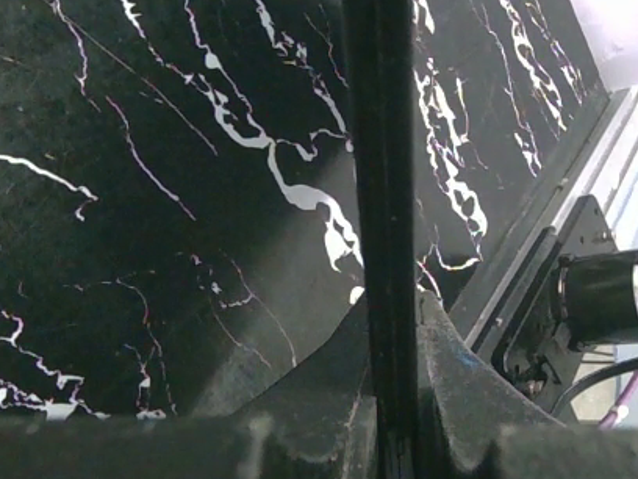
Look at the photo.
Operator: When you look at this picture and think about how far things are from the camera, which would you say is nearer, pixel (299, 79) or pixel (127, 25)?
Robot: Pixel (127, 25)
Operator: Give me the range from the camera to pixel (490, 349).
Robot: 387 millimeters
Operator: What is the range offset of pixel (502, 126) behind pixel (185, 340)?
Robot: 189 millimeters
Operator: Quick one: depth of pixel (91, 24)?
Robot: 250 millimeters
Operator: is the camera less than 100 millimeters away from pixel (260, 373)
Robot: No
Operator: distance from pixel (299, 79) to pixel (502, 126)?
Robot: 185 millimeters
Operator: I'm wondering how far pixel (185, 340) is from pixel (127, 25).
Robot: 118 millimeters
